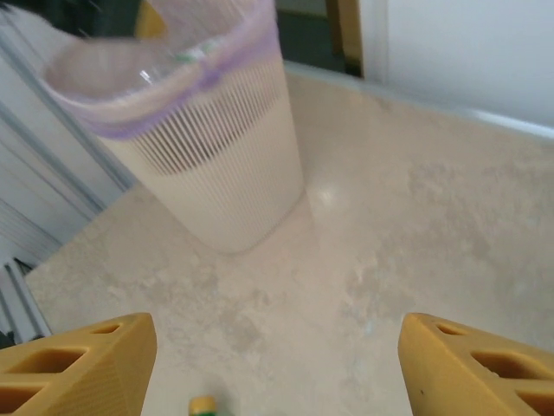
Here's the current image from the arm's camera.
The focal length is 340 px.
**i need the depth for pixel (151,341)
Options: 5.4 in | 3.6 in | 8.1 in | 12.1 in**
3.6 in

**i need the depth for pixel (280,209)
Options: 11.6 in | 21.2 in**
21.2 in

**i need the depth for pixel (525,230)
Options: 17.3 in | 29.9 in**
17.3 in

**i need the depth for pixel (263,347)
Options: 17.1 in | 8.1 in | 3.8 in**
17.1 in

